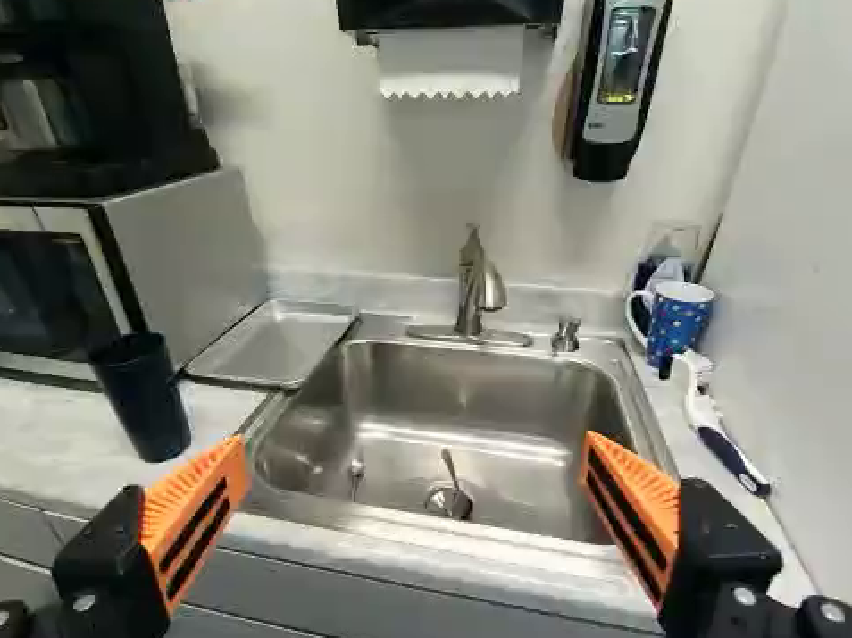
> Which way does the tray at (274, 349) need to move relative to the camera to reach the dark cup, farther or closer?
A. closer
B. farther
A
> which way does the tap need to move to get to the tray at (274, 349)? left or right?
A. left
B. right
A
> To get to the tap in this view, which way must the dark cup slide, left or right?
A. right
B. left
A
